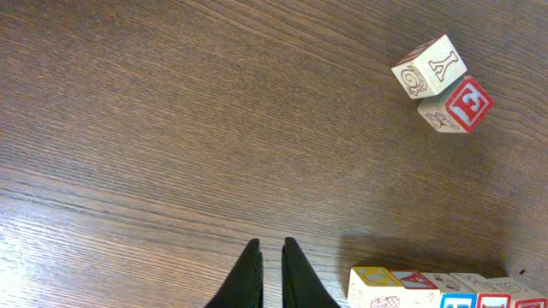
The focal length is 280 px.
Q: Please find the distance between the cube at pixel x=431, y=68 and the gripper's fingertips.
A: around 0.172 metres
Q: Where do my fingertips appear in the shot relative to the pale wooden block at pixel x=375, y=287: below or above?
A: above
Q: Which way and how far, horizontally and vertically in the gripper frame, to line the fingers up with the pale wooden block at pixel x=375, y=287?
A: 0.074 metres right; 0.105 metres down
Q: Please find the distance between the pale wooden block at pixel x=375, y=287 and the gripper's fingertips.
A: around 0.146 metres
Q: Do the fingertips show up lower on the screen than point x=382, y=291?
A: no
